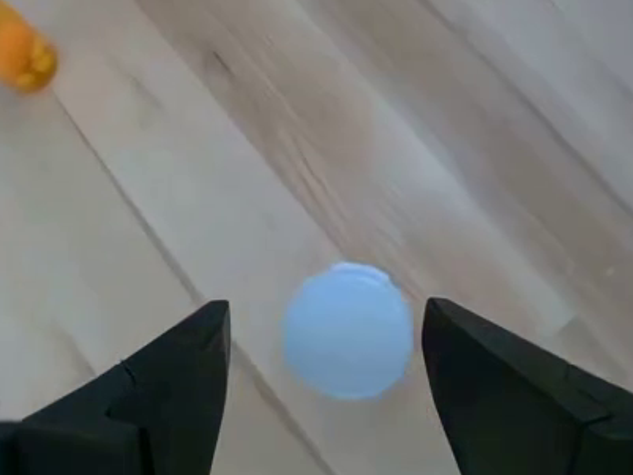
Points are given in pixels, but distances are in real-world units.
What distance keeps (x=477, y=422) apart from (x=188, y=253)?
108mm

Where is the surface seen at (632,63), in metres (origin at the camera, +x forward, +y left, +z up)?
(0.167, -0.099, 0.055)

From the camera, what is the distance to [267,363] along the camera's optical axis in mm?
161

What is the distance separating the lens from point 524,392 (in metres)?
0.07

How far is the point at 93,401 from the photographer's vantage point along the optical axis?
61mm

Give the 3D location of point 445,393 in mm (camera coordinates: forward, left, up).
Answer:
(97, -24, -29)

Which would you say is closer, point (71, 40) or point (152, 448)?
point (152, 448)

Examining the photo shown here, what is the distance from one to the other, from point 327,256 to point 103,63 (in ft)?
0.34

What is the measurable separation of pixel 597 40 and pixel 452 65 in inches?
1.81

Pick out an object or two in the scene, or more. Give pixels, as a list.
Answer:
- white cap [349,332]

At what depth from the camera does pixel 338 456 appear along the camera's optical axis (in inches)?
6.18

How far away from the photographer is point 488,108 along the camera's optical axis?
0.548ft

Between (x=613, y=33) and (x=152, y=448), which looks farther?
(x=613, y=33)

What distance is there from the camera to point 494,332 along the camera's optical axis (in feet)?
0.30

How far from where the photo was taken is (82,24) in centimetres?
17.6

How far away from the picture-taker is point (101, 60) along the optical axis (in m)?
0.17

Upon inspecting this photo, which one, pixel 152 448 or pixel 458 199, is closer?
pixel 152 448

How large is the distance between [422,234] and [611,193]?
5.9 centimetres
